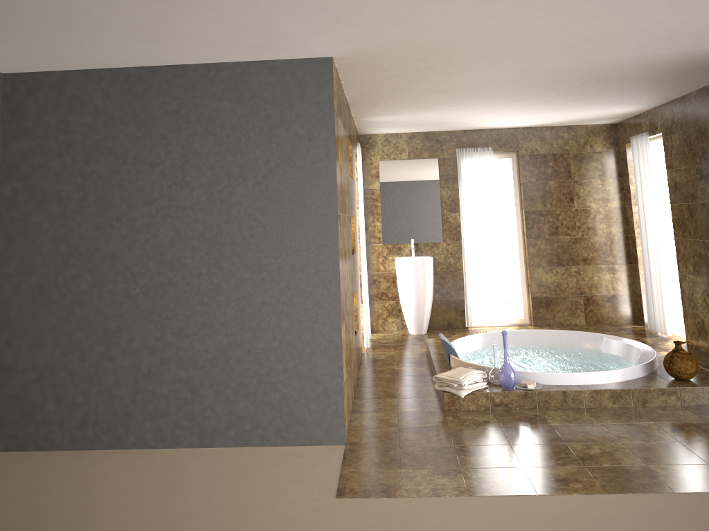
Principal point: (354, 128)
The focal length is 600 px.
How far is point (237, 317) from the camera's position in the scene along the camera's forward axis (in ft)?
12.7

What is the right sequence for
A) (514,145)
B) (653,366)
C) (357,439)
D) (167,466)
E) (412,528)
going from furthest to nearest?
(514,145), (653,366), (357,439), (167,466), (412,528)

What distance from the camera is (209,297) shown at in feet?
12.8

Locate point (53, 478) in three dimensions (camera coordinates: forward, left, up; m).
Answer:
(3.40, 1.71, -1.99)

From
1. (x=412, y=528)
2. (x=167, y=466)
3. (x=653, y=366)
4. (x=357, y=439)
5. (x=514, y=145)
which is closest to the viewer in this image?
(x=412, y=528)

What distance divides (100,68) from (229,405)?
2.42 m

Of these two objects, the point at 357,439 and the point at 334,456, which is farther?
the point at 357,439

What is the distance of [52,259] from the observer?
4.00 metres

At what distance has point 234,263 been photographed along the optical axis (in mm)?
3933

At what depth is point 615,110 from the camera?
267 inches

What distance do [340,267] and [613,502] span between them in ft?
6.32

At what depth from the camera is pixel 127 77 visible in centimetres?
417

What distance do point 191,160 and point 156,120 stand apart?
1.23ft

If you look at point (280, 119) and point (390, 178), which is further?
point (390, 178)

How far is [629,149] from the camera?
747 cm

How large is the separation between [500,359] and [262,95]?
330 centimetres

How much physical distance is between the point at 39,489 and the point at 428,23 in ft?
11.0

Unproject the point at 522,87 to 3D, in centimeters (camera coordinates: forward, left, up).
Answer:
(534, -150, 36)

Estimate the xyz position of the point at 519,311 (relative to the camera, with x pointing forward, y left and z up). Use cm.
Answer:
(878, -242, -270)

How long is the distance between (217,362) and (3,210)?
179cm

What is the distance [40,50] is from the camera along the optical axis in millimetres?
3715

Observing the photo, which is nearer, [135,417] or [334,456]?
[334,456]

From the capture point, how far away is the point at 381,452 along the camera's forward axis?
141 inches
